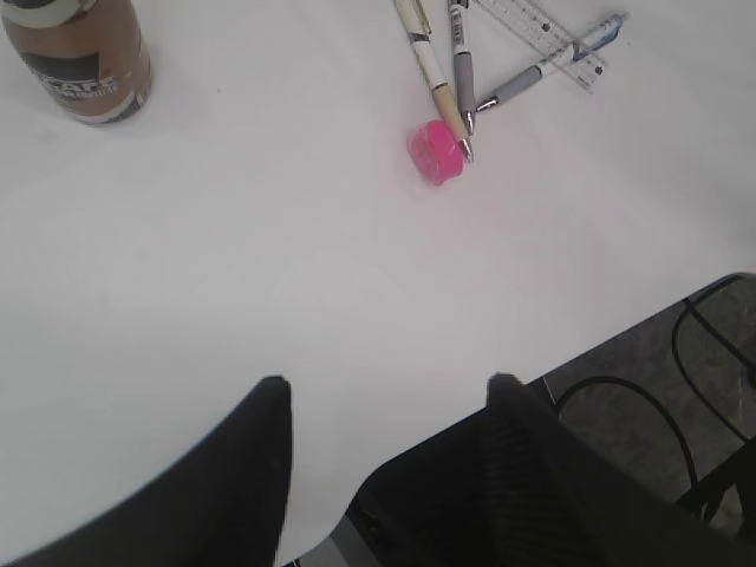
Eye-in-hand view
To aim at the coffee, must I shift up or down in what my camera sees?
up
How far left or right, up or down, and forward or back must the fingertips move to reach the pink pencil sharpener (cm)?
right 3.1 centimeters, up 0.9 centimeters and forward 26.0 centimeters
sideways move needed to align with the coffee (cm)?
left 13.9 centimeters
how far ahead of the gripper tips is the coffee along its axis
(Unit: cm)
17.5 centimeters
